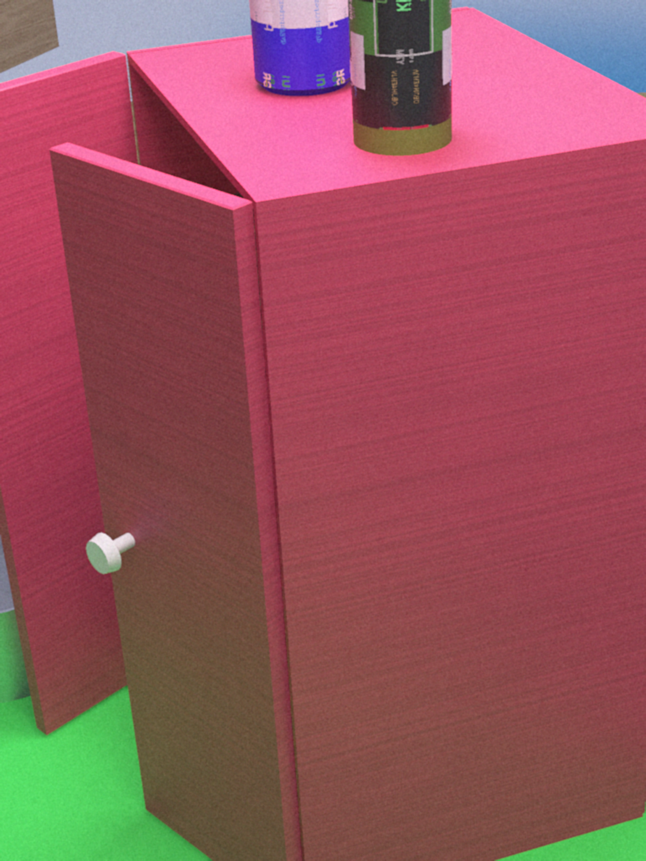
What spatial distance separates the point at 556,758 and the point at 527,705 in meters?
0.062

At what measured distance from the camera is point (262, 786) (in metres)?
0.977

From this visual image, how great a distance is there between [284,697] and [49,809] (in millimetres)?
305

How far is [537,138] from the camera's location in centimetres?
83.4

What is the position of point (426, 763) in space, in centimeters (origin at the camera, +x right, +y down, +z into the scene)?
(7.1, 23.0, 99.6)

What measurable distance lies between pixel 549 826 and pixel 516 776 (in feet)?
0.214

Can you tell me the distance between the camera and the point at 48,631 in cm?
116.8

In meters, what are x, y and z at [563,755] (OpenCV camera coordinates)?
(0.173, 0.234, 1.037)

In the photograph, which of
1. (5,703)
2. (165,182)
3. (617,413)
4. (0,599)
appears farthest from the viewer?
(0,599)

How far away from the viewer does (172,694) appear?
1.019 m

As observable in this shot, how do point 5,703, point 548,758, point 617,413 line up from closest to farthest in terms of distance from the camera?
point 617,413, point 548,758, point 5,703

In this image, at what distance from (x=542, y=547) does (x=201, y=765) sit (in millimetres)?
295

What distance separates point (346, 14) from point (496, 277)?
8.28 inches

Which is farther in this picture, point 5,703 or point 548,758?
point 5,703

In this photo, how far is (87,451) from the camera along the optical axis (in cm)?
113.7

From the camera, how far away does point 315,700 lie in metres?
0.937

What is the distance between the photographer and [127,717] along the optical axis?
48.20 inches

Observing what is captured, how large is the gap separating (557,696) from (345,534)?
0.754 feet

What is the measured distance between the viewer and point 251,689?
36.91 inches

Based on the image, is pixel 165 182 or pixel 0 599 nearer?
pixel 165 182

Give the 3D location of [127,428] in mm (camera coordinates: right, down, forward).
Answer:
(-125, -1, 922)

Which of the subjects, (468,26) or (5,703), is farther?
(5,703)

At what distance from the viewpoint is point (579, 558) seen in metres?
0.955
